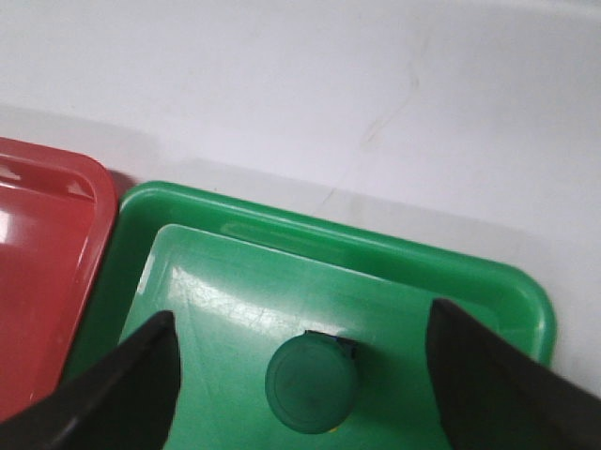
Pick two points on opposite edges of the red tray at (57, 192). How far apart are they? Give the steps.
True span ≈ 13.4 cm
Opposite edges: (58, 150), (58, 380)
Apparent span = 380 - 150 = 230 px
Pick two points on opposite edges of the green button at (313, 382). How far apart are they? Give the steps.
True span ≈ 3.7 cm
Opposite edges: (266, 382), (357, 382)
Apparent span = 357 - 266 = 91 px
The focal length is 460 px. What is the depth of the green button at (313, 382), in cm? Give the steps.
Depth = focal length · true span / apparent span = 460 · 3.7 / 91 = 18.7 cm
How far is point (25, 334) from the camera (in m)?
0.29
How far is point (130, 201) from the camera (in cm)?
27.4
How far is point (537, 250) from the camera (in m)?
0.26
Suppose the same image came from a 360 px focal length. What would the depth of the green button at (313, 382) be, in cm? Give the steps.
Depth = focal length · true span / apparent span = 360 · 3.7 / 91 = 14.6 cm
